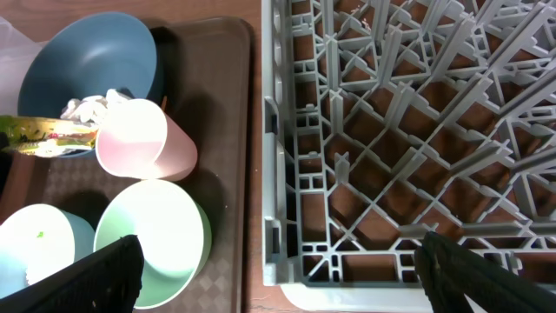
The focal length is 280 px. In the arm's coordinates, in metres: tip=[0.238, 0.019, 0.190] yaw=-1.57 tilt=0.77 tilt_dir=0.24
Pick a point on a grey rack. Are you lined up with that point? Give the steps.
Grey rack: at (445, 153)
Going straight down, the gripper lands at: (319, 251)
Gap right in the picture ≈ 0.127 m
Gap up in the picture ≈ 0.093 m
Picture right, in the arm's axes = (cos(yaw), sin(yaw)) = (cos(-1.57), sin(-1.57)) = (0.001, -1.000)
Picture up, in the arm's axes = (-sin(yaw), cos(yaw)) = (1.000, 0.001)
Move = gap right · picture right + gap up · picture up = 0.127 · (0.001, -1.000) + 0.093 · (1.000, 0.001) = (0.093, -0.127) m
New position = tip + move = (0.238, 0.019) + (0.093, -0.127) = (0.331, -0.108) m
Length of the move = √(0.093² + (-0.127)²) = 0.157 m
Lined up (within 0.02 m)? 0.157 ≥ 0.02, so no
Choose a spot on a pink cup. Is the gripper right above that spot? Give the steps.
Pink cup: at (145, 148)
Going straight down, the gripper lands at: (319, 251)
Gap right in the picture ≈ -0.176 m
Gap up in the picture ≈ 0.102 m
Picture right, in the arm's axes = (cos(yaw), sin(yaw)) = (cos(-1.57), sin(-1.57)) = (0.001, -1.000)
Picture up, in the arm's axes = (-sin(yaw), cos(yaw)) = (1.000, 0.001)
Move = gap right · picture right + gap up · picture up = -0.176 · (0.001, -1.000) + 0.102 · (1.000, 0.001) = (0.102, 0.176) m
New position = tip + move = (0.238, 0.019) + (0.102, 0.176) = (0.340, 0.195) m
Length of the move = √(0.102² + 0.176²) = 0.203 m
Lined up (within 0.02 m)? 0.203 ≥ 0.02, so no
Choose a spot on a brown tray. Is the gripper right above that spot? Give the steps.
Brown tray: at (66, 183)
Going straight down, the gripper lands at: (319, 251)
Gap right in the picture ≈ -0.329 m
Gap up in the picture ≈ 0.081 m
Picture right, in the arm's axes = (cos(yaw), sin(yaw)) = (cos(-1.57), sin(-1.57)) = (0.001, -1.000)
Picture up, in the arm's axes = (-sin(yaw), cos(yaw)) = (1.000, 0.001)
Move = gap right · picture right + gap up · picture up = -0.329 · (0.001, -1.000) + 0.081 · (1.000, 0.001) = (0.081, 0.329) m
New position = tip + move = (0.238, 0.019) + (0.081, 0.329) = (0.319, 0.348) m
Length of the move = √(0.081² + 0.329²) = 0.339 m
Lined up (within 0.02 m)? 0.339 ≥ 0.02, so no
